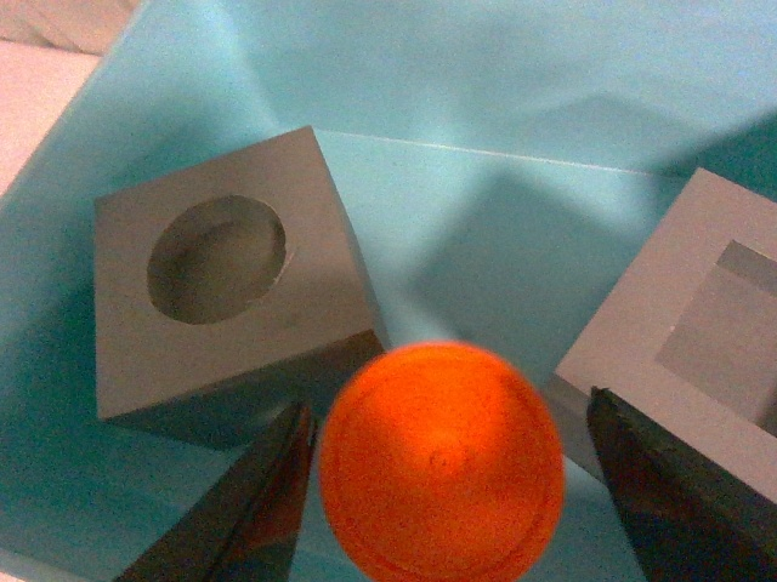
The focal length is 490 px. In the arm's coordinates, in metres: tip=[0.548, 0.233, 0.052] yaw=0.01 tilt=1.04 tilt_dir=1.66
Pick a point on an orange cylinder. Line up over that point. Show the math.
Orange cylinder: at (440, 462)
Where the gripper would land: (427, 405)
Offset right in the image: about 0.003 m
Offset up in the image: about -0.011 m
Image right, in the arm's axes = (cos(yaw), sin(yaw)) = (cos(0.01), sin(0.01)) = (1.000, 0.010)
Image up, in the arm's axes = (-sin(yaw), cos(yaw)) = (-0.010, 1.000)
Move = offset right * image right + offset up * image up = 0.003 * (1.000, 0.010) + (-0.011) * (-0.010, 1.000) = (0.003, -0.011) m
New position = tip + move = (0.548, 0.233) + (0.003, -0.011) = (0.551, 0.222) m
Distance to move = sqrt(0.003^2 + (-0.011)^2) = 0.011 m
Already lined up (within 0.02 m)? 0.011 < 0.02, so yes
